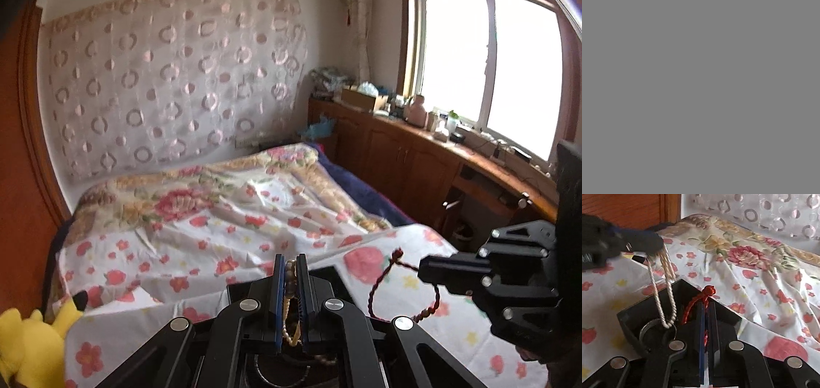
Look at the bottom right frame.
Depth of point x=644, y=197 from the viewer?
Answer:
Looks like 103.1 cm.
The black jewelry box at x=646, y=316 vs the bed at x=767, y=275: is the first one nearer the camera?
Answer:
yes
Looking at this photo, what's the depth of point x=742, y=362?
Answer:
Close to 7.2 cm.
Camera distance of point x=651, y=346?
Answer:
Around 26.9 cm.
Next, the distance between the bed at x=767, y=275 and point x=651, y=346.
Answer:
About 72.8 cm, straight-line.
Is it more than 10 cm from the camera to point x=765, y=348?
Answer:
yes
